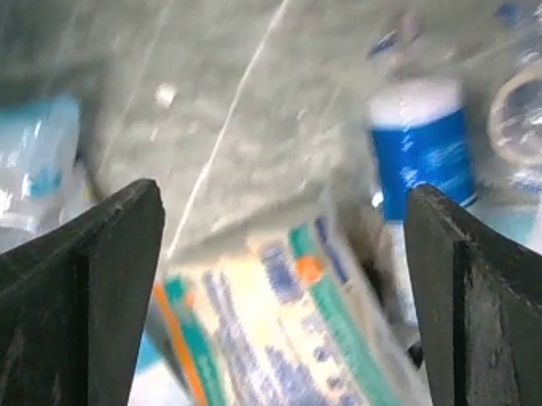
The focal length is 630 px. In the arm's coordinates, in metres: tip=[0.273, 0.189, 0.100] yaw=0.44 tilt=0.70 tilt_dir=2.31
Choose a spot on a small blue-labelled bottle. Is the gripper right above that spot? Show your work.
Small blue-labelled bottle: pixel (418, 147)
Where the gripper would land: (356, 111)
Offset right in the image ≈ 0.025 m
Offset up in the image ≈ -0.003 m
Image right, in the arm's axes = (cos(yaw), sin(yaw)) = (cos(0.44), sin(0.44)) = (0.905, 0.426)
Image up, in the arm's axes = (-sin(yaw), cos(yaw)) = (-0.426, 0.905)
Move = offset right × image right + offset up × image up = 0.025 × (0.905, 0.426) + (-0.003) × (-0.426, 0.905) = (0.024, 0.008) m
Target = tip + move = (0.273, 0.189) + (0.024, 0.008) = (0.297, 0.197) m
Distance to move = √(0.024² + 0.008²) = 0.025 m
Lined up (within 0.02 m)? 0.025 ≥ 0.02, so no
